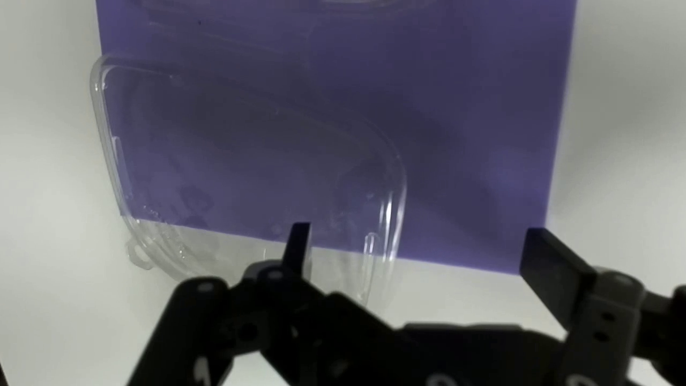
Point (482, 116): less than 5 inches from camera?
No
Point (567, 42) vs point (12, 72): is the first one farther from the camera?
No
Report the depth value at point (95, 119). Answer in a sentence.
Point (95, 119) sits about 10.4 inches away.
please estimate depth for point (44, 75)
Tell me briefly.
Around 10.9 inches.
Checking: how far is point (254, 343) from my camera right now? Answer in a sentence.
The camera is 4.6 inches from point (254, 343).
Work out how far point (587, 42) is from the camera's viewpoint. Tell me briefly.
Estimated at 6.1 inches.
